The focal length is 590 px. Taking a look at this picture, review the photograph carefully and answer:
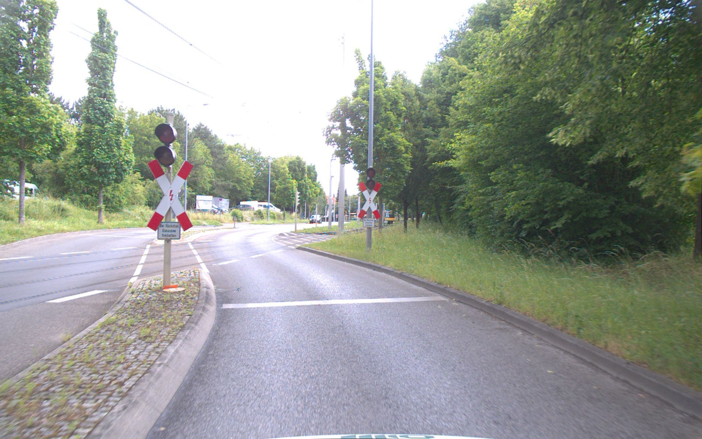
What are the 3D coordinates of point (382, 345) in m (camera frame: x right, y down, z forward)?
(0.31, 1.45, 6.93)

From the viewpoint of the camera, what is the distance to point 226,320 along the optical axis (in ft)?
28.4

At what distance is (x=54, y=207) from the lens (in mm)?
41263

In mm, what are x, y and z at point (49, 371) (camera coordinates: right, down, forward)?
(-2746, 1321, 5276)

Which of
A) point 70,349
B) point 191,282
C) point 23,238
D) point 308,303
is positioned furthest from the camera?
point 23,238

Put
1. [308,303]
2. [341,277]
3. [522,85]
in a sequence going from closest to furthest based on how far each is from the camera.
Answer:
[308,303], [341,277], [522,85]

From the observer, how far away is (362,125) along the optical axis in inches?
1087

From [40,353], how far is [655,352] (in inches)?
255

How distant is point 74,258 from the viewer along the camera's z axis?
1904cm

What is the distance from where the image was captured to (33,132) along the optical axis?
2754 centimetres

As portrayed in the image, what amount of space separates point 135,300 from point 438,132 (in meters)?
30.2

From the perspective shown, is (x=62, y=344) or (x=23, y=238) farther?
(x=23, y=238)

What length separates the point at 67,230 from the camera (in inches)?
1202

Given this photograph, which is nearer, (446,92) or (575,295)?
(575,295)

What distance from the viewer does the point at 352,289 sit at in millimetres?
12138

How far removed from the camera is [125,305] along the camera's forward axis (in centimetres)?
909

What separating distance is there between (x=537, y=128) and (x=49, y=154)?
23.9 meters

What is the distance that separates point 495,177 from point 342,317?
38.3 feet

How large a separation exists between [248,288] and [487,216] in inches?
468

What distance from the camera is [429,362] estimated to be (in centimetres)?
623

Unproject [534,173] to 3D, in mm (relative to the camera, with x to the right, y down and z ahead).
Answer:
(4855, -1112, 16142)

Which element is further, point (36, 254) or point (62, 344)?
point (36, 254)

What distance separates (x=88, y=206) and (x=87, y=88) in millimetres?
14066
